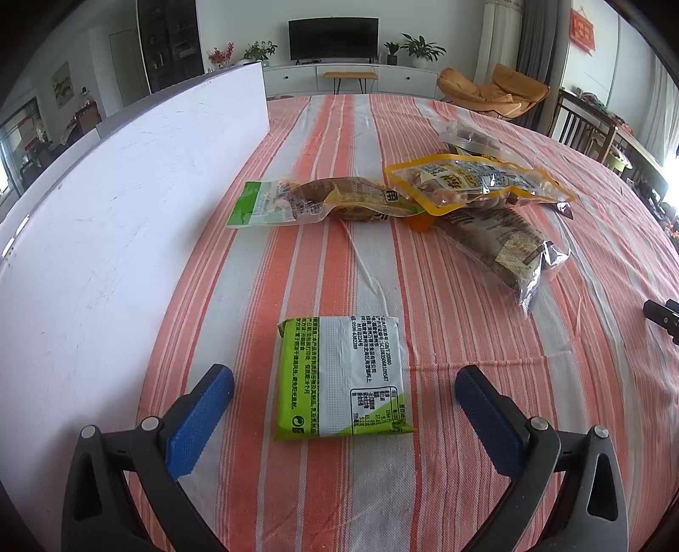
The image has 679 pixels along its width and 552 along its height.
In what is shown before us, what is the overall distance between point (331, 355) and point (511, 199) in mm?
171

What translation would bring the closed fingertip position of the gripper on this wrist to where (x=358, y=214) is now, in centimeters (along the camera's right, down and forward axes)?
(1.0, -8.3, 2.9)

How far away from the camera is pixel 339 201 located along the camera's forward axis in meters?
0.145

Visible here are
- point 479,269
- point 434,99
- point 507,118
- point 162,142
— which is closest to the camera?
point 162,142

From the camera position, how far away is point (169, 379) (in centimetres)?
10.8

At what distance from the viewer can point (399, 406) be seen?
9.0cm

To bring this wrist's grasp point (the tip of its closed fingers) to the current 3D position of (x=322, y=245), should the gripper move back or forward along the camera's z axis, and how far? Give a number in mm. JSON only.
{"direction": "forward", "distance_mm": 30}

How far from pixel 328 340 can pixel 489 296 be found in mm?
101

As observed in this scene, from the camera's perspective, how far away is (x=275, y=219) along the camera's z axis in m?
0.141

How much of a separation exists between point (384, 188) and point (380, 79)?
8.570ft

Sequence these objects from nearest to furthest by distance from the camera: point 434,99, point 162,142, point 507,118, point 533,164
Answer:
point 162,142 < point 533,164 < point 507,118 < point 434,99

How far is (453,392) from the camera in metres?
0.107

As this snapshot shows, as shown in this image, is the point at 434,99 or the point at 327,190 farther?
the point at 434,99

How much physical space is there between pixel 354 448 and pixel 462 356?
68mm

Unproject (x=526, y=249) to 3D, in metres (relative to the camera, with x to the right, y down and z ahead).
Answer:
(0.116, -0.027, 0.135)

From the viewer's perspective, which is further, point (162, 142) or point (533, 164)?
point (533, 164)

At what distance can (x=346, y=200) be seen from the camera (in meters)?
0.149

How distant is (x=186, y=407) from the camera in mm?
72

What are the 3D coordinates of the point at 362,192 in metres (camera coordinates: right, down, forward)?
(0.012, -0.061, 0.154)

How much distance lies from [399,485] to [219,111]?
26.7 cm

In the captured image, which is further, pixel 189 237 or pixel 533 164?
pixel 533 164

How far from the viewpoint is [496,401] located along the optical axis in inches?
2.95

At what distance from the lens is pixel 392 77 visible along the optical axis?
183.9cm

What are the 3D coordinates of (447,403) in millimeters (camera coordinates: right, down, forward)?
(47, 51, 104)

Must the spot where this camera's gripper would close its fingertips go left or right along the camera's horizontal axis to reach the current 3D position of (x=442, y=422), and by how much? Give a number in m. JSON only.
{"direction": "right", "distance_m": 0.044}

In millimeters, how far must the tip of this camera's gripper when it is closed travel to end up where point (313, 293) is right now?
38

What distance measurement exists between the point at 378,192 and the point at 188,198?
12.8cm
